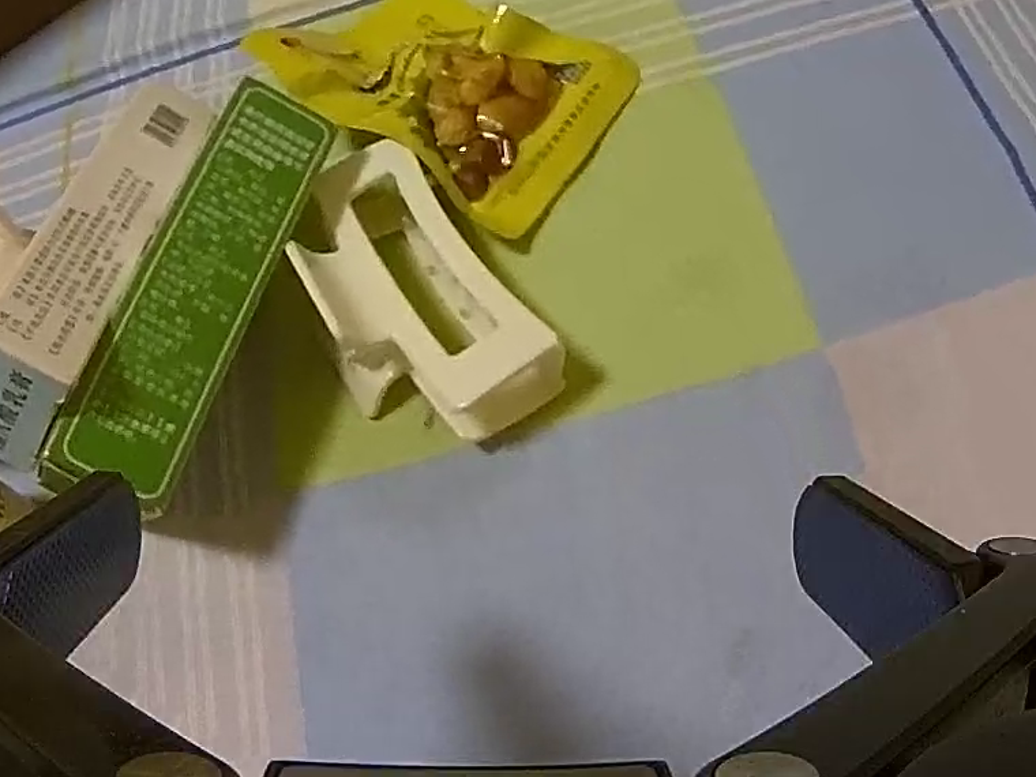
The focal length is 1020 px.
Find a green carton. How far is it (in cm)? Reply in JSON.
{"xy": [131, 419], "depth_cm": 22.6}
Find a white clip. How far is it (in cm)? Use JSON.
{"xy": [510, 370], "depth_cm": 24.0}
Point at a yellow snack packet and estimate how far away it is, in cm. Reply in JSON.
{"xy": [503, 105], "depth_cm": 29.9}
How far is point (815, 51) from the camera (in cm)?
30.5
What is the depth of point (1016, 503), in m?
0.218
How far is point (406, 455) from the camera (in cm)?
26.4
